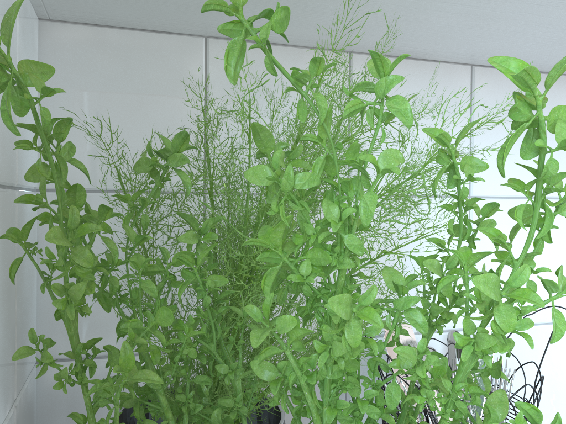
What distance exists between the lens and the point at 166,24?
0.54 meters

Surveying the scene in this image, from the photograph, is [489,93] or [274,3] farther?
[489,93]

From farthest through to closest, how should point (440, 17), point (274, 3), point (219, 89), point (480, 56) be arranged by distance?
point (480, 56), point (219, 89), point (440, 17), point (274, 3)

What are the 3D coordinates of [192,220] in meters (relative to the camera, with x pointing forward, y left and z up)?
(0.25, 0.04, -0.01)

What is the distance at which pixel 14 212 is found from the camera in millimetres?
414

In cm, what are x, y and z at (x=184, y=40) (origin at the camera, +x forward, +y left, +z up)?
(57, 10, 19)

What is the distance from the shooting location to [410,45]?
606 mm

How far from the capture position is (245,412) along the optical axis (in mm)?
207

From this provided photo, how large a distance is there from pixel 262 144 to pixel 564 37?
1.75 ft

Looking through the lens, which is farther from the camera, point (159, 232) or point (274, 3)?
point (159, 232)

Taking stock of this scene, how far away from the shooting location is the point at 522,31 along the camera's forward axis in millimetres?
552

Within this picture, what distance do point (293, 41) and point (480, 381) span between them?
47 cm

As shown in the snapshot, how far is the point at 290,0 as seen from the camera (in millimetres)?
474

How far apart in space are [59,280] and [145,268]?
0.39 metres

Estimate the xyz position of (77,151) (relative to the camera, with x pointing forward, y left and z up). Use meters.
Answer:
(0.54, 0.21, 0.06)

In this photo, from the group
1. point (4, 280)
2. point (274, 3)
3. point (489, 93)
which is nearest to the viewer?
point (4, 280)

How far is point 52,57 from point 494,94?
0.58 metres

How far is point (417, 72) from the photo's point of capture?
659 mm

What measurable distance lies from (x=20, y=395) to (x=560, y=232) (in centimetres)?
73

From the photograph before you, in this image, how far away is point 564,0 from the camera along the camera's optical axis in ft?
1.54

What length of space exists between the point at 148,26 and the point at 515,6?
38cm

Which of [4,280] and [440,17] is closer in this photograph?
[4,280]

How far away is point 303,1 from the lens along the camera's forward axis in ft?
1.56
